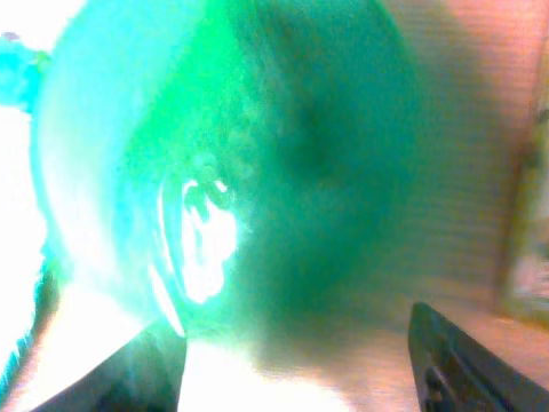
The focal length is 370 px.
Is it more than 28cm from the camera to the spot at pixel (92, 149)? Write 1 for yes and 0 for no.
0
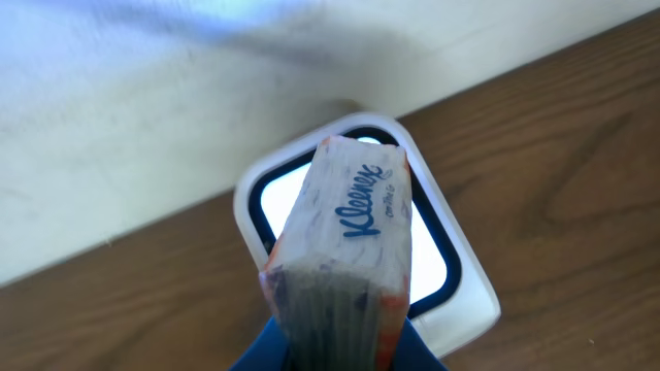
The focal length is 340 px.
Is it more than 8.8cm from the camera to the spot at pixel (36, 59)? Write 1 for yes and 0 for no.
1
